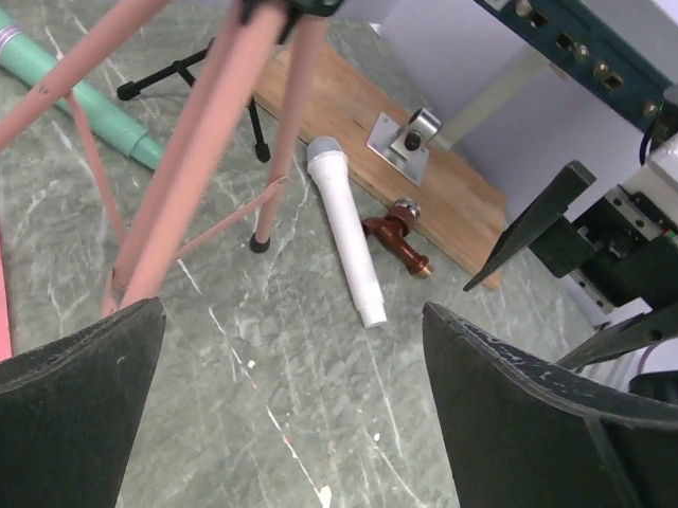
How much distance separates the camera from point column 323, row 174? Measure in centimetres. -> 53.5
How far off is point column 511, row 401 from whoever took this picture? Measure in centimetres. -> 8.5
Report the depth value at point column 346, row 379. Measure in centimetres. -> 45.1
